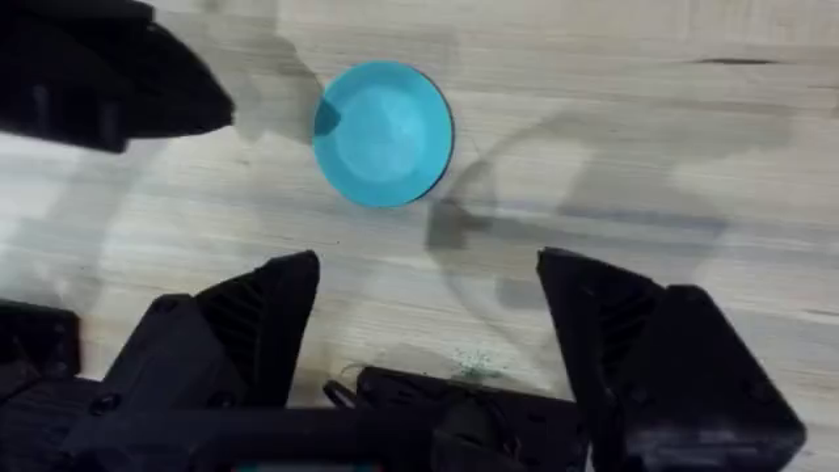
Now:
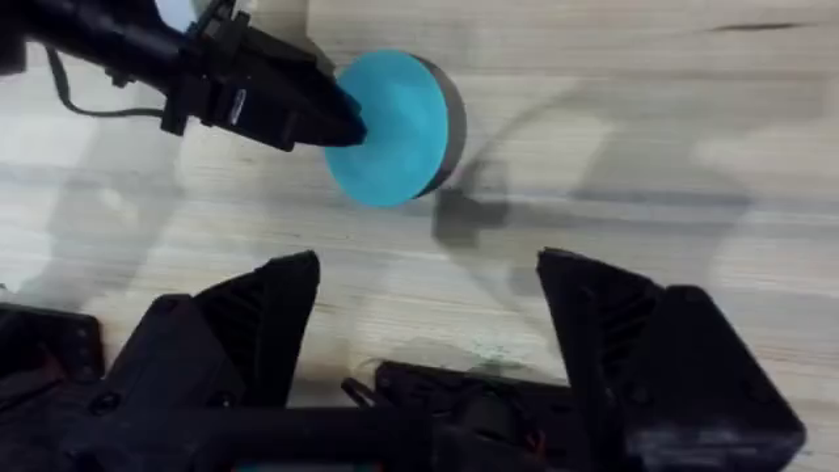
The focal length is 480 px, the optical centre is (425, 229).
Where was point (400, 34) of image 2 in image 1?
[399, 48]
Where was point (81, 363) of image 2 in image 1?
[56, 359]
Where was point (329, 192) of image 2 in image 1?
[322, 197]
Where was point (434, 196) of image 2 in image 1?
[427, 205]
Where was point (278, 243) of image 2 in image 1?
[268, 245]
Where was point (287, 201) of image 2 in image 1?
[279, 204]
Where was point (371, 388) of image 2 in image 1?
[353, 393]
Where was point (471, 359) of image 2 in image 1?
[452, 367]
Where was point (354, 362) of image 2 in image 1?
[337, 366]
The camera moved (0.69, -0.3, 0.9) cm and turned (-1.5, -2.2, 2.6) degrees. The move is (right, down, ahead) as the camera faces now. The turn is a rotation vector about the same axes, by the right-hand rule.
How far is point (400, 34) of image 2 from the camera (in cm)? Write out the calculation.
Same point in image 1: (399, 48)
Lens distortion: small
Corrected for the turn = (399, 48) rotated by (1.5, 2.2, -2.6) degrees = (409, 35)
Shift in x = 409 - 400 = 9 px, too small to triangulate
Depth ≈ 36.3 cm
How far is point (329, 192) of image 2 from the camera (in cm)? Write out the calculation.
Same point in image 1: (322, 197)
Lens distortion: small
Corrected for the turn = (322, 197) rotated by (1.5, 2.2, -2.6) degrees = (339, 189)
Shift in x = 339 - 329 = 10 px
Pixels from centre = 339 - 425 = -86 px
Depth = (focal length * move right - pixels from centre * move ahead) / shift = (480 * 0.69 - (-86) * 0.9) / 10 = (331.2 - (-77.4)) / 10 = 408.6 / 10 = 40.9 cm
